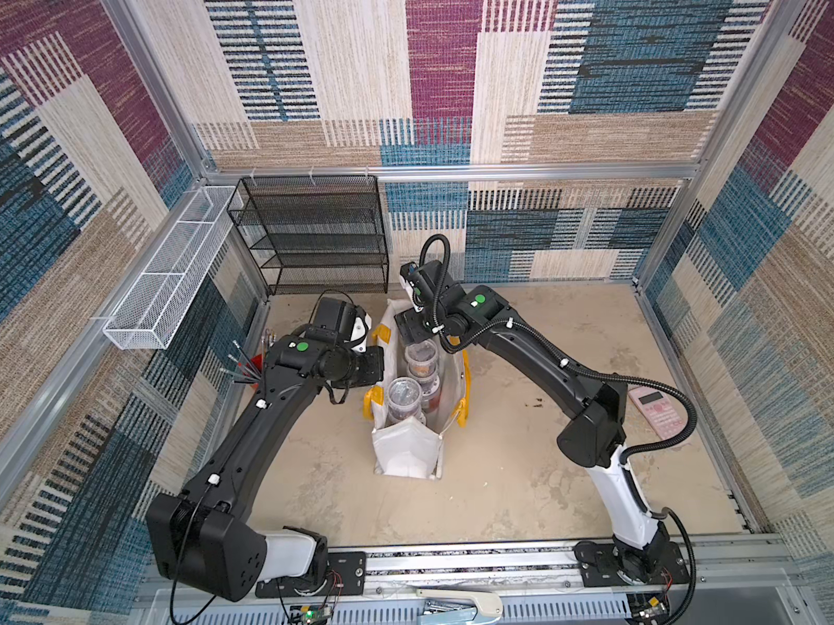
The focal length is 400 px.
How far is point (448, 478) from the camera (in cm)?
86.6
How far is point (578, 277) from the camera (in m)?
1.269
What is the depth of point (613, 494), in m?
0.606
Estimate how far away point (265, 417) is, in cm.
47.1
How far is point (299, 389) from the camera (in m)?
0.507
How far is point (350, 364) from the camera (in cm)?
64.9
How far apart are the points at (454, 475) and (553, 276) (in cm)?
70.9
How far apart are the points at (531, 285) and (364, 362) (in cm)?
73.2
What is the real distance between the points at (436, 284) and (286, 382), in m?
0.266
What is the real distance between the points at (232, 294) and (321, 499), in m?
0.621
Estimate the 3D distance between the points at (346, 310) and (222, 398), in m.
0.633
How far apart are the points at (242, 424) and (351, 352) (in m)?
0.227
